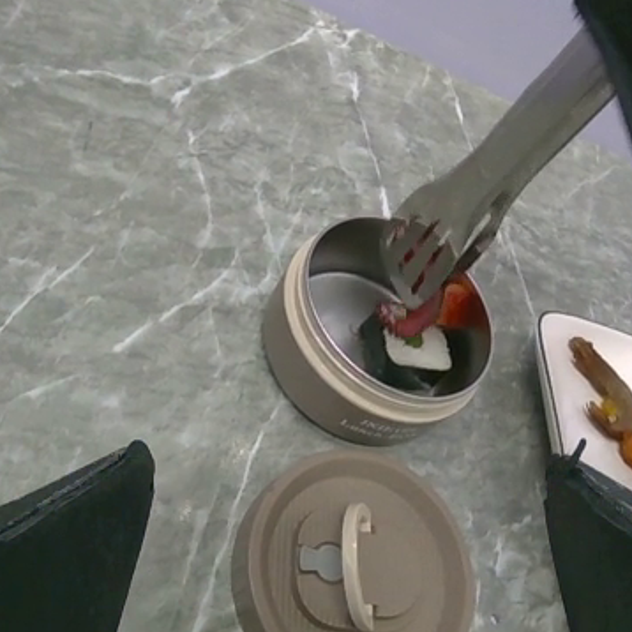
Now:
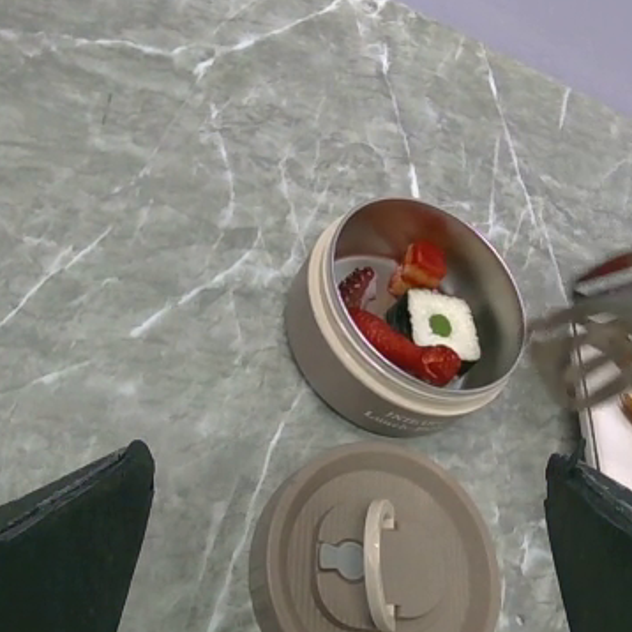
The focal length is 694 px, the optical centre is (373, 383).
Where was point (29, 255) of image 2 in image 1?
[14, 275]
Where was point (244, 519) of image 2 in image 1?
[226, 526]
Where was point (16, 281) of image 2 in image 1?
[2, 300]
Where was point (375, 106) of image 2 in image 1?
[346, 132]
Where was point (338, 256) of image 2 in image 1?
[312, 273]
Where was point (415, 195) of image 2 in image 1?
[386, 215]
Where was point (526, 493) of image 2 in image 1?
[498, 498]
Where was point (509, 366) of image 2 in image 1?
[478, 374]
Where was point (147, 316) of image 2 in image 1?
[129, 333]
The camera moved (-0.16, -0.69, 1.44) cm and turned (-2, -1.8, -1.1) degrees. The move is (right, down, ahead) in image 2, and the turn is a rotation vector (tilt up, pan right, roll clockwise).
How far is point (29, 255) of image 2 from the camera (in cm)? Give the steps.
Match in image 1: (14, 275)
Lens distortion: small
Without the rotation = (14, 275) rotated by (2, 1.8, 1.1) degrees = (41, 245)
Shift in x = 41 - 29 = 12 px
Pixels from centre = 41 - 373 = -332 px
Depth = (focal length * move right - pixels from centre * move ahead) / shift = (694 * (-0.16) - (-332) * 1.44) / 12 = (-111.04 - (-478.08)) / 12 = 367.04 / 12 = 30.6 cm
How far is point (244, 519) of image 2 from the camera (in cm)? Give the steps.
Match in image 1: (226, 526)
Lens distortion: small
Without the rotation = (226, 526) rotated by (2, 1.8, 1.1) degrees = (247, 498)
Shift in y = 498 - 519 = -21 px
Pixels from centre = 498 - 383 = 115 px
Depth = (focal length * move down - pixels from centre * move ahead) / shift = (694 * (-0.69) - 115 * 1.44) / (-21) = (-478.86 - 165.6) / (-21) = -644.46 / (-21) = 30.7 cm
